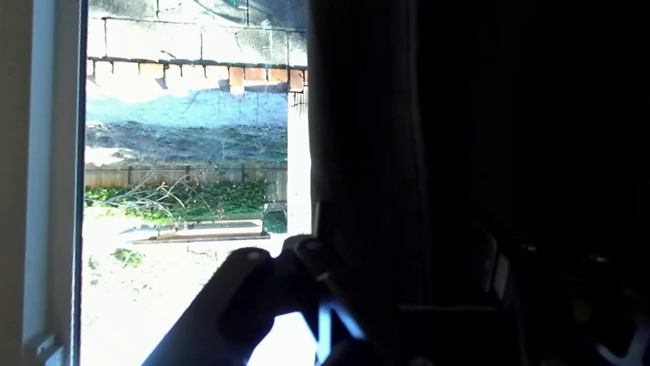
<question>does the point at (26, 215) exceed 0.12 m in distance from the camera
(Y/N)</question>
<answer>Y</answer>
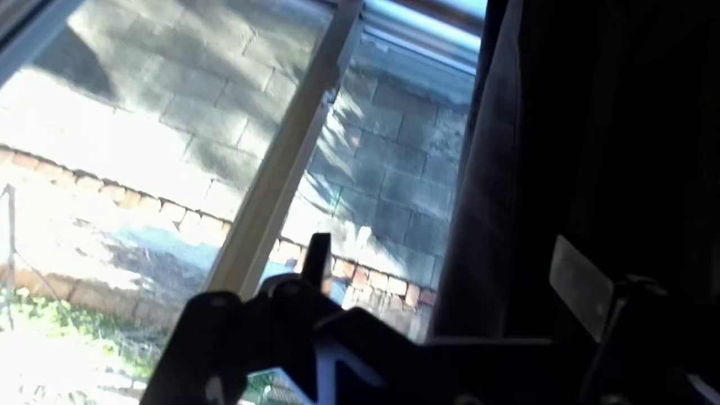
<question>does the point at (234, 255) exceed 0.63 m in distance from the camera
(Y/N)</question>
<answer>N</answer>
